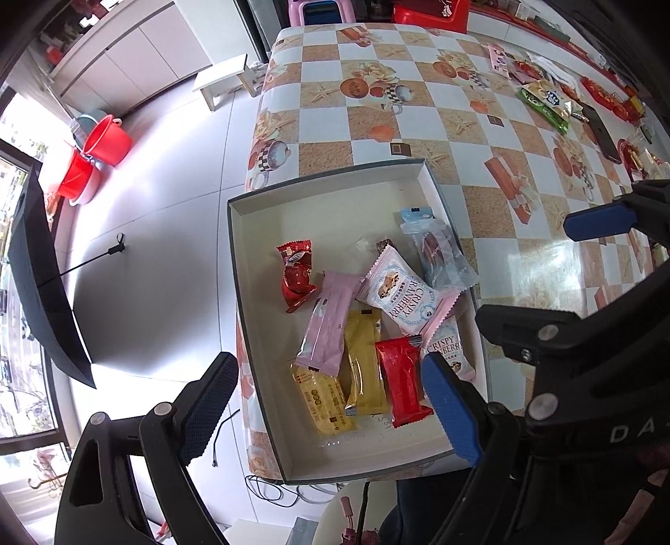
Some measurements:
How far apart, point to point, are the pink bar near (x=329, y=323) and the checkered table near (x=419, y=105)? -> Approximately 11.9 inches.
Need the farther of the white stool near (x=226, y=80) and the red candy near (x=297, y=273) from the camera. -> That's the white stool.
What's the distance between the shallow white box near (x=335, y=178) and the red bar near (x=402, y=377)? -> I'd say 7.6 inches.
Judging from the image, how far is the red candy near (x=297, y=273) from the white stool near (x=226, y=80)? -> My estimate is 48.2 inches.
